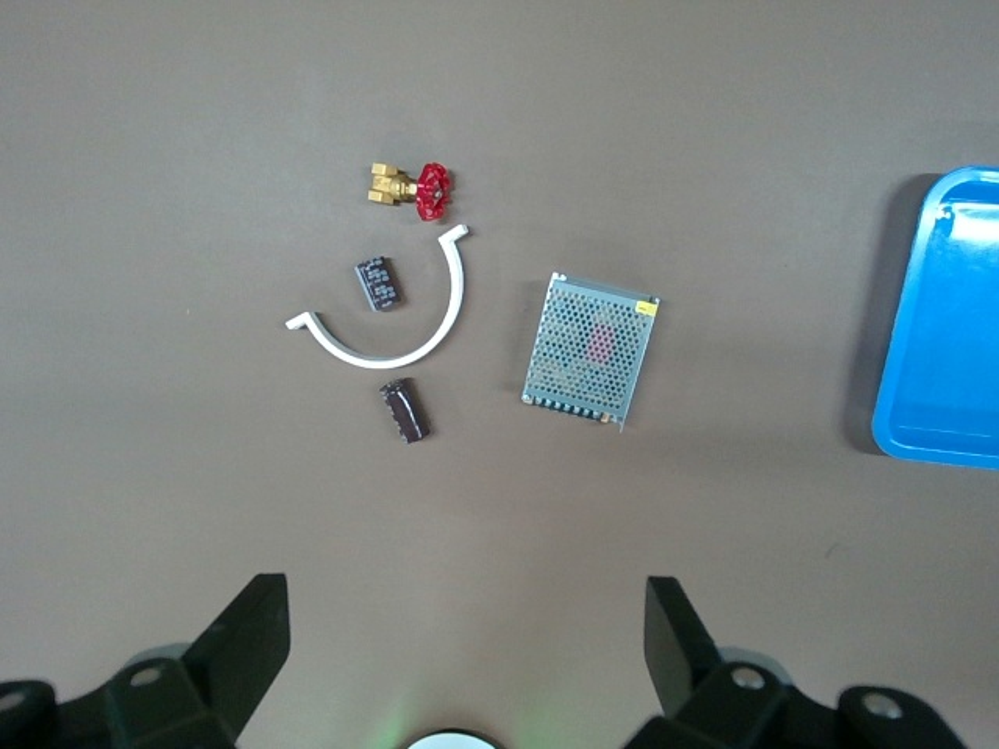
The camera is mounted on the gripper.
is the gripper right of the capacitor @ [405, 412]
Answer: yep
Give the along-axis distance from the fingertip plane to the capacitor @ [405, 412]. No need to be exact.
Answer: approx. 43 centimeters
